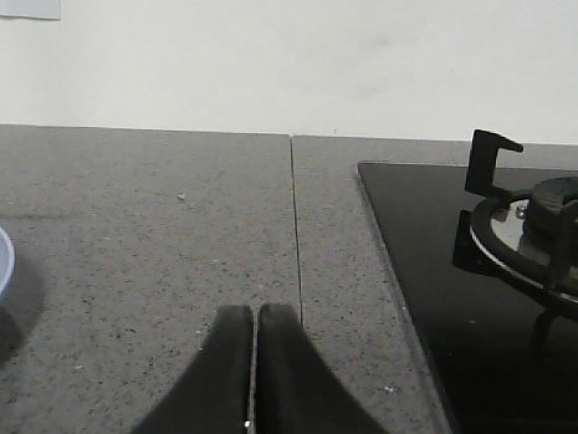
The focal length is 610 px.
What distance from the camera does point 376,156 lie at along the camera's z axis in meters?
0.620

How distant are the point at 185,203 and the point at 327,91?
0.249m

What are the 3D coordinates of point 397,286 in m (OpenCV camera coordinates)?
(0.065, 0.042, 0.375)

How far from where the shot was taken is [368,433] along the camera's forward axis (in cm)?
7.7

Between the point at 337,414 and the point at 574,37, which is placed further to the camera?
the point at 574,37

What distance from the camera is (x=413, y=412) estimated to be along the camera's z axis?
0.890ft

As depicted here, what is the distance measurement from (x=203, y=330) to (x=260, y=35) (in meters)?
0.401

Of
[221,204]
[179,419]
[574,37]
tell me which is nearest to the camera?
[179,419]

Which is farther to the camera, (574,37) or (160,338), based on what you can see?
(574,37)

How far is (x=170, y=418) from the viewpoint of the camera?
7.8cm

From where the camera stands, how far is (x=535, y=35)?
2.117 ft

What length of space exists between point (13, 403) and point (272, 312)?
0.189m

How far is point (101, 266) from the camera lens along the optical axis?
377 millimetres

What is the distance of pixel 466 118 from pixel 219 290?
1.383 ft

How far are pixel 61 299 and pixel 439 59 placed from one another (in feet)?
1.542

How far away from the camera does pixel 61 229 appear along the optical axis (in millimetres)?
426

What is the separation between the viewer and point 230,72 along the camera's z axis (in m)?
0.648

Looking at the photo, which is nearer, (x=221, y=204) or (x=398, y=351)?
(x=398, y=351)

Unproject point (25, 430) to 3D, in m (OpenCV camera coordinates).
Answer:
(-0.104, 0.085, 0.245)

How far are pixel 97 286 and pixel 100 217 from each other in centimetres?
10.6

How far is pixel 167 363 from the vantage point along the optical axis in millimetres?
291

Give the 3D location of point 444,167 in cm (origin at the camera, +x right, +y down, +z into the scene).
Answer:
(14.3, -4.6, 57.4)

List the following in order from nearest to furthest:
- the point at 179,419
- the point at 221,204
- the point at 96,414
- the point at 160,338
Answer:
the point at 179,419 → the point at 96,414 → the point at 160,338 → the point at 221,204
